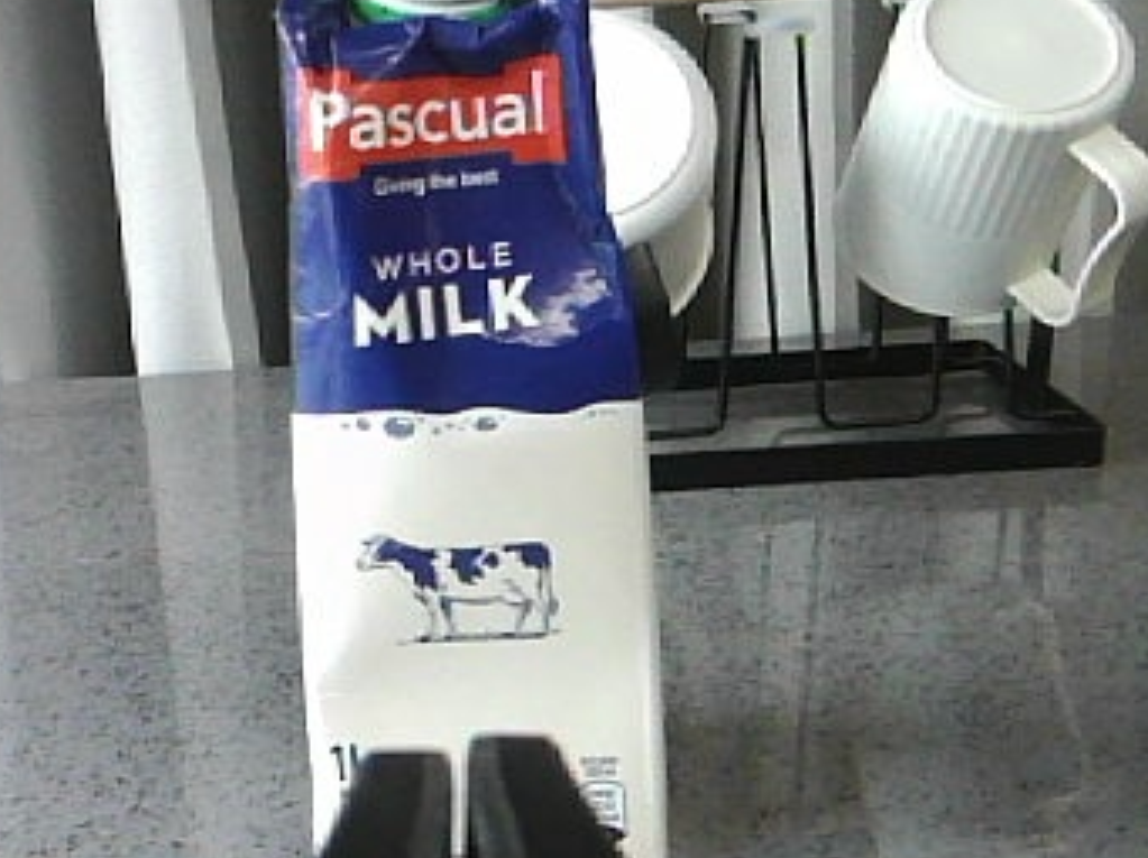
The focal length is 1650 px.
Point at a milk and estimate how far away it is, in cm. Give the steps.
Position in the image: (459, 415)
Endpoints: (297, 401), (636, 383)
Span in the image = √((636 − 297)² + (401 − 383)²) = 339 px
Physical span ≈ 6.4 cm
Distance from the camera = focal length × physical span / span in the image = 1650 × 6.4 / 339 = 31.2 cm
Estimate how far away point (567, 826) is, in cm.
9.8
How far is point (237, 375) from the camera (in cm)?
76.9
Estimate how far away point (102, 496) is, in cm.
61.6
